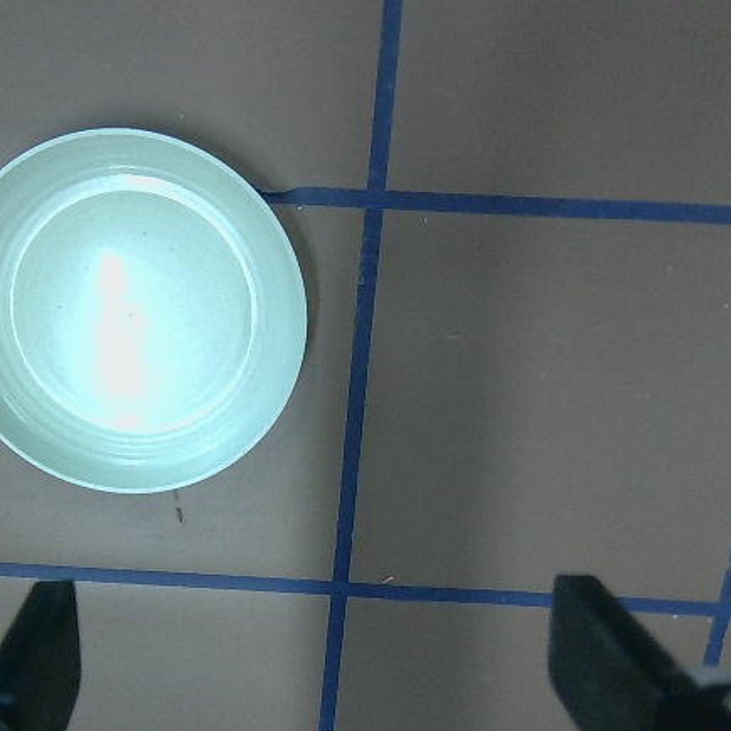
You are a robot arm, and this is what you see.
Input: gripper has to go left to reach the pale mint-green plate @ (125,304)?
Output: Yes.
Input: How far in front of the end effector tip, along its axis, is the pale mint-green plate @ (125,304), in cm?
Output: About 29.0 centimetres, forward only.
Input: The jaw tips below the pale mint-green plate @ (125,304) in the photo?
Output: Yes.
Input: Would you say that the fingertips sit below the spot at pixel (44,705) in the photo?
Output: No.
